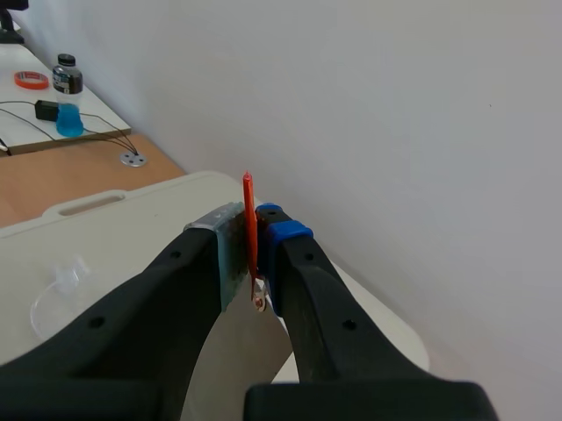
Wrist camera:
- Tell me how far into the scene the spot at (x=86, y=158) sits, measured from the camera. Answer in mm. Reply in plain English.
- Depth: 935 mm.
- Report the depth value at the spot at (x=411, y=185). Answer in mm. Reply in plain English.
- That's 629 mm.
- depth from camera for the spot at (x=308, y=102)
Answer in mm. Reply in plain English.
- Approximately 703 mm.
